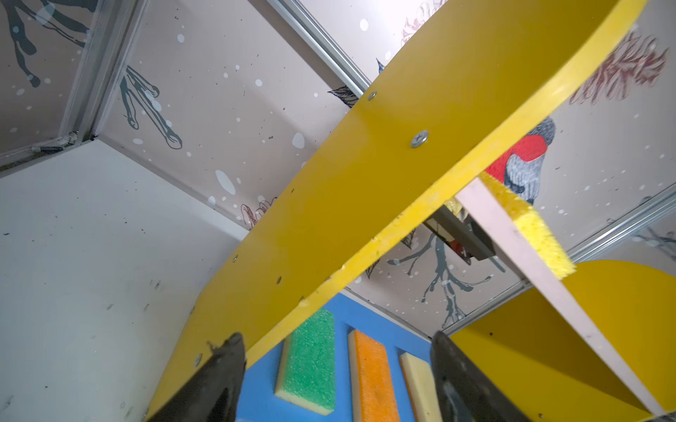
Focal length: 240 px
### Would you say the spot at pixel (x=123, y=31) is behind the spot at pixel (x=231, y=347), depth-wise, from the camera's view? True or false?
True.

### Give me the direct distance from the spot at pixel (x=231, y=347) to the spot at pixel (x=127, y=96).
60 cm.

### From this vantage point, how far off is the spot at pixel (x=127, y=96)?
47 cm.

